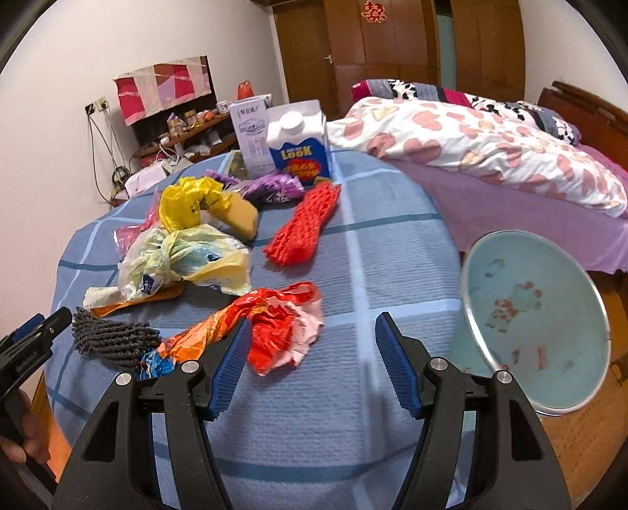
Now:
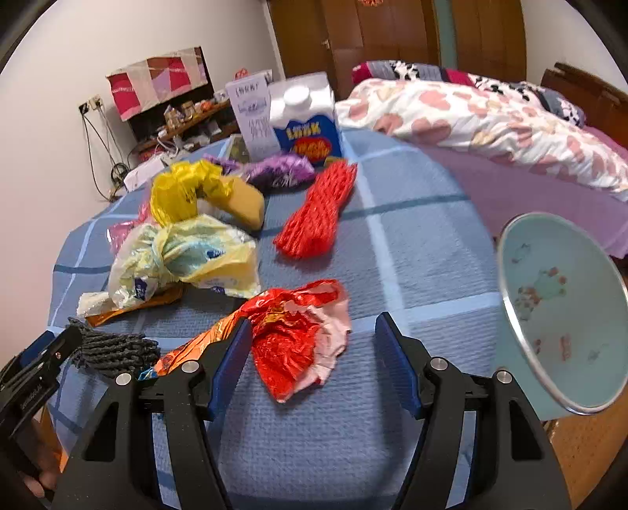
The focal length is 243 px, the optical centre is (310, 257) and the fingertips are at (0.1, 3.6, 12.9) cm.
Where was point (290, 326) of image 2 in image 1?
[272, 316]
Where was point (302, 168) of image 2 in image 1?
[293, 186]
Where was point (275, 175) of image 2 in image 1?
[269, 192]
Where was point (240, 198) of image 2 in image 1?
[237, 211]
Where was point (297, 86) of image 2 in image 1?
[292, 111]
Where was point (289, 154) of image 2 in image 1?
[282, 174]
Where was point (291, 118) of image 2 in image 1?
[285, 140]
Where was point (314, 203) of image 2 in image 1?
[300, 219]
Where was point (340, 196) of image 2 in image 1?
[323, 213]
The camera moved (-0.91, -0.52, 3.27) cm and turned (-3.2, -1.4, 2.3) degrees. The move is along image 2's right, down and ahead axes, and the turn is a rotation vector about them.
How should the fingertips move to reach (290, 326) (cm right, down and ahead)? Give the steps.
Match in image 1: (272, 316)
Lens distortion: small
Without the rotation = (272, 316) rotated by (3.2, 1.4, -2.3) degrees = (281, 303)
Disparity in y = 303 - 326 = -23 px
Pixels from centre = 303 - 257 = 46 px
Depth = (focal length * move down - pixels from centre * move ahead) / disparity = (243 * (-0.52) - 46 * 3.27) / (-23) = (-126.36 - 150.42) / (-23) = -276.78 / (-23) = 12.0 cm
Right of the camera = (x - centre x) * depth / focal length = (290 - 310) * 12.0 / 243 = -1.0 cm
Down from the camera = (y - centre y) * depth / focal length = (326 - 257) * 12.0 / 243 = 3.4 cm
Offset = (right, down, depth) - fingertips = (-1.0, 3.4, 12.0) - (0.1, 3.6, 12.9) = (-1.1, -0.2, -0.9) cm
Would closing now pinch that exact spot? yes
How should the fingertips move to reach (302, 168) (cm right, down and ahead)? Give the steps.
Match in image 1: (293, 186)
Lens distortion: small
Without the rotation = (293, 186) rotated by (3.2, 1.4, -2.3) degrees = (296, 172)
Disparity in x = 296 - 302 = -6 px, too small to triangulate
Depth ≈ 24.7 cm
Right of the camera ≈ -0.8 cm
Down from the camera ≈ -9.5 cm
Offset = (right, down, depth) - fingertips = (-0.8, -9.5, 24.7) - (0.1, 3.6, 12.9) = (-0.9, -13.1, 11.8) cm
Would closing now pinch that exact spot? no
